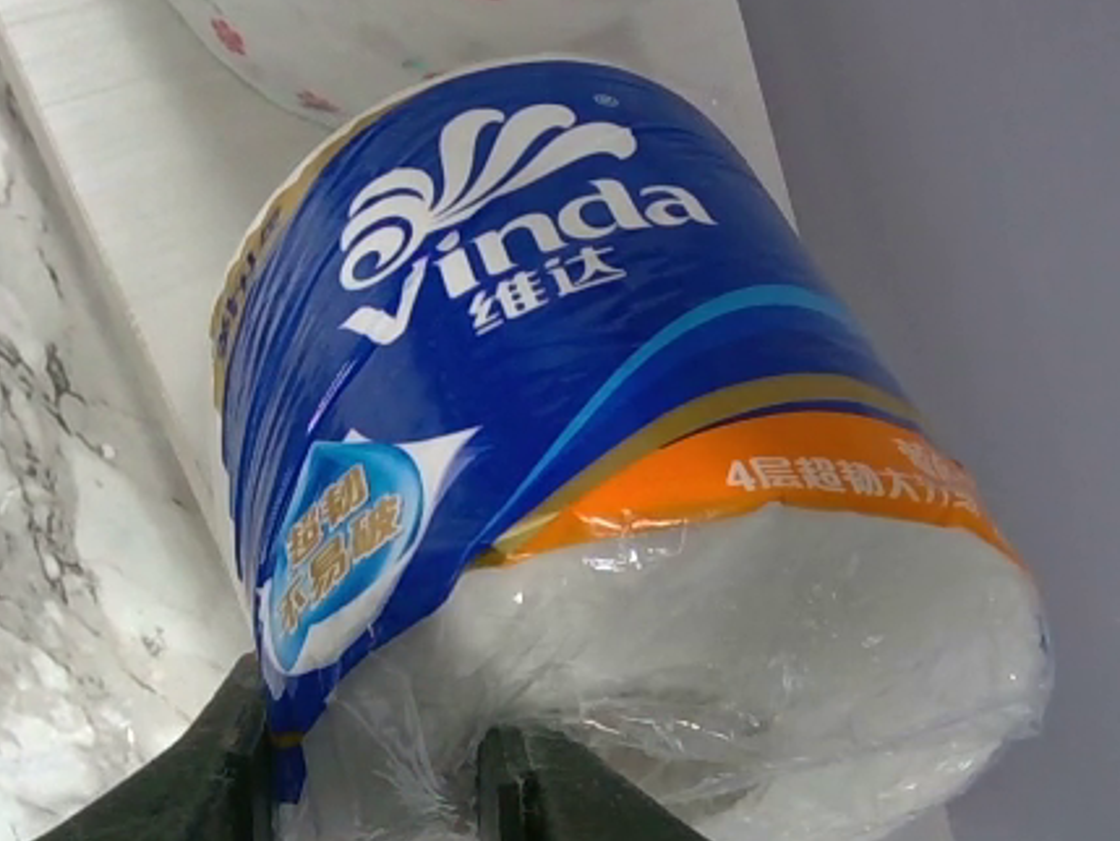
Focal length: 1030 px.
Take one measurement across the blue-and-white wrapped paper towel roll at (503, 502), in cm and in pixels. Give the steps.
True size ≈ 8.3 cm
Endpoints: (236, 571), (906, 398)
Size in the image = √((906 − 236)² + (571 − 398)²) = 692 px
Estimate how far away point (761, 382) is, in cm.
10.9
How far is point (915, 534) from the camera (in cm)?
10.9
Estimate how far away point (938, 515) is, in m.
0.110
